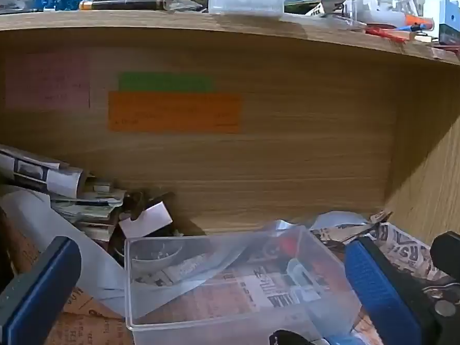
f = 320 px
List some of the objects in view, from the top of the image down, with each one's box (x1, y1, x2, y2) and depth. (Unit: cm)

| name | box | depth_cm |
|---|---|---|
| green sticky note | [118, 72, 214, 92] | 45.8 |
| orange sticky note | [108, 91, 242, 133] | 47.7 |

